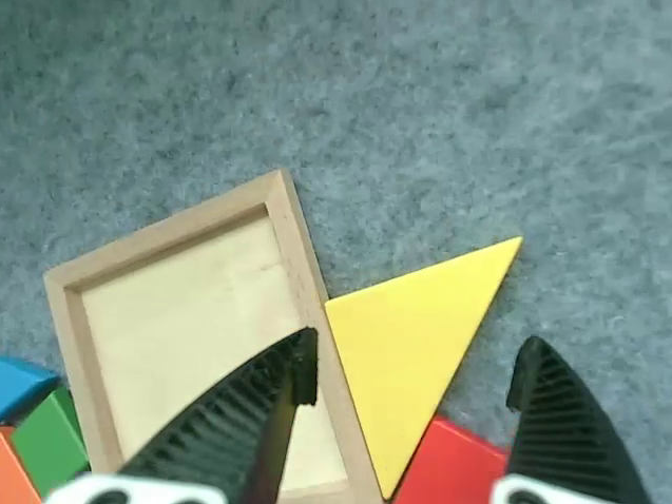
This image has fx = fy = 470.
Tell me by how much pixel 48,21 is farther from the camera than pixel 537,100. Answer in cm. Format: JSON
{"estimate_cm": 7.4}
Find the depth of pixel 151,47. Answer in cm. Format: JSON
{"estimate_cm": 20.1}
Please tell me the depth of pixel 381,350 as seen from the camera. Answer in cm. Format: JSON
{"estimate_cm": 15.8}
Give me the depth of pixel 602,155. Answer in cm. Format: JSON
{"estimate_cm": 14.2}
